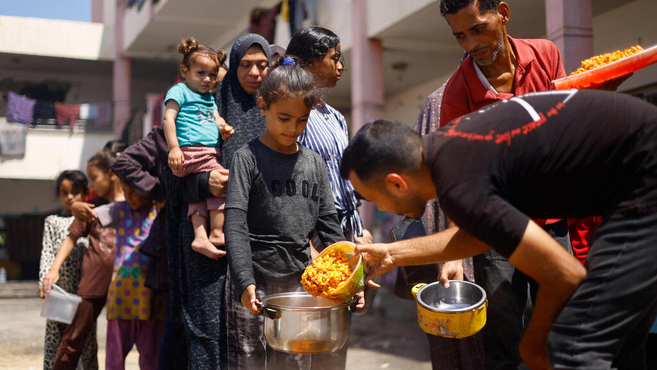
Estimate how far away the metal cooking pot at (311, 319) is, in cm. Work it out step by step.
Edges: (263, 323), (349, 323)
Actual size: about 33.4 cm
Size in the image = 349 - 263 = 86 px
Focal length: about 630 px
Depth = focal length * actual size / size in the image = 630 * 33.4 / 86 = 244.7 cm
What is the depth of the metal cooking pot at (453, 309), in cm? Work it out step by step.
Edges: (416, 309), (486, 309)
Actual size: about 28.9 cm
Size in the image = 486 - 416 = 70 px
Depth = focal length * actual size / size in the image = 630 * 28.9 / 70 = 260.1 cm
